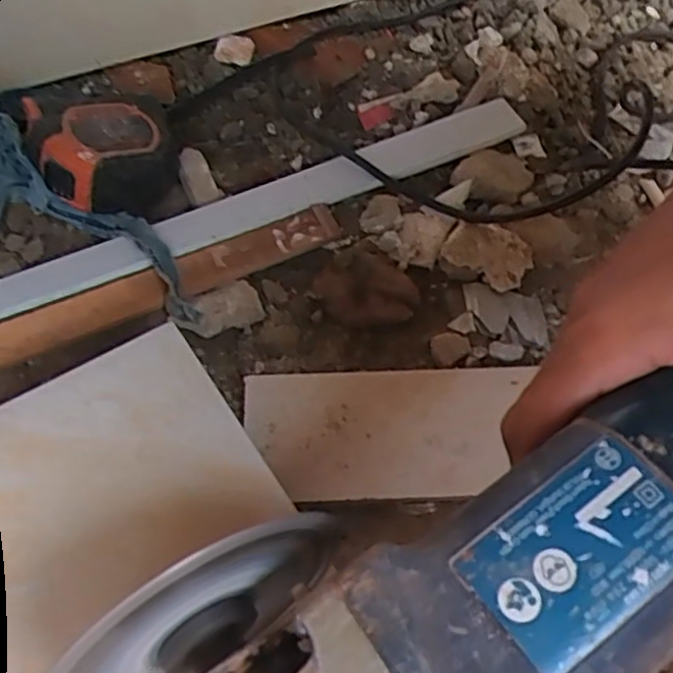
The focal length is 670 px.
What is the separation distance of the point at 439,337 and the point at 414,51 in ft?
0.97

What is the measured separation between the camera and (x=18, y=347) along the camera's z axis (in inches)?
15.33

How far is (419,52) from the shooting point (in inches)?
22.58

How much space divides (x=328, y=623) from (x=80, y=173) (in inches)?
13.12

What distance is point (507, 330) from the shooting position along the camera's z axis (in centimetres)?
41.6

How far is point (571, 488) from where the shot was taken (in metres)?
0.18

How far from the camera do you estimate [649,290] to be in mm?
186

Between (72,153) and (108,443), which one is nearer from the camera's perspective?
(108,443)

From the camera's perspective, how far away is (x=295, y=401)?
14.92 inches

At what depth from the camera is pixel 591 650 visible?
0.16m

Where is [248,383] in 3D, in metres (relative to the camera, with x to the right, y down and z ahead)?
(-0.050, 0.027, 0.383)

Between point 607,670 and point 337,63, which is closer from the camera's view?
point 607,670

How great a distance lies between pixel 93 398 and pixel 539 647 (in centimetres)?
21.6

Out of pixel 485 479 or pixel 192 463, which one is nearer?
pixel 192 463

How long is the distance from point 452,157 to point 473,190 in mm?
33

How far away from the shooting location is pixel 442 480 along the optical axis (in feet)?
1.17

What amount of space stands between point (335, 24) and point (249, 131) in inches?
6.37

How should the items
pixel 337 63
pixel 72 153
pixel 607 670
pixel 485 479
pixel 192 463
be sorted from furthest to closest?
pixel 337 63
pixel 72 153
pixel 485 479
pixel 192 463
pixel 607 670

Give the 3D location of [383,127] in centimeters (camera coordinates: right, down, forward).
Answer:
(3.7, -16.3, 52.6)

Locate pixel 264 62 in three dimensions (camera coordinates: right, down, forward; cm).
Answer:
(-5.6, -21.4, 52.6)

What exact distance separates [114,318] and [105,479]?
5.84 inches

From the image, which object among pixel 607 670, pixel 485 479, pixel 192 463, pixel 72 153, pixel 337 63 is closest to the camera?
pixel 607 670

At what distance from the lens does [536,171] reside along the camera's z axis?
50.3 centimetres
